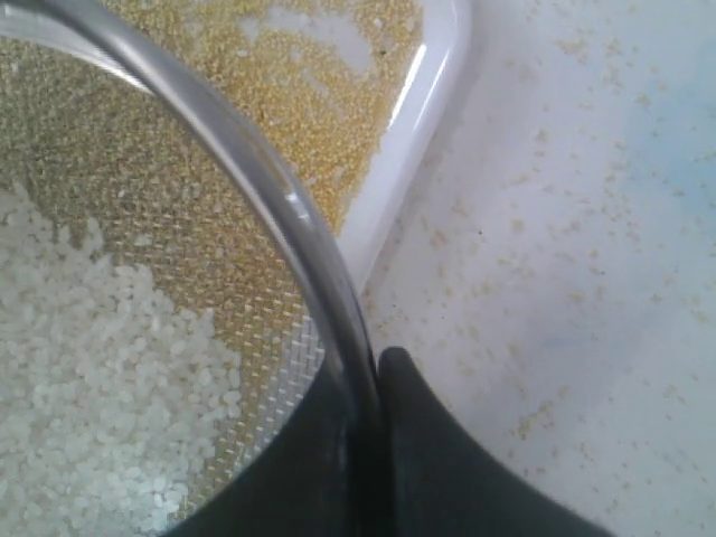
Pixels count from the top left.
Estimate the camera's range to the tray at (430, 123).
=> Around 0.197m.
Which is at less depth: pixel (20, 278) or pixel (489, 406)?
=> Pixel (20, 278), I think.
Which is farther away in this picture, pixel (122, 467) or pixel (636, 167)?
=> It's pixel (636, 167).
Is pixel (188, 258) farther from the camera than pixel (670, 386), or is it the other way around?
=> It's pixel (670, 386).
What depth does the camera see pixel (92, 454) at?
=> Maybe 0.156m.
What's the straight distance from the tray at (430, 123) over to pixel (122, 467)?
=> Just about 0.146m.
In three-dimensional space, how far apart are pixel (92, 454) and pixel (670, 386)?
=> 0.210m or so.
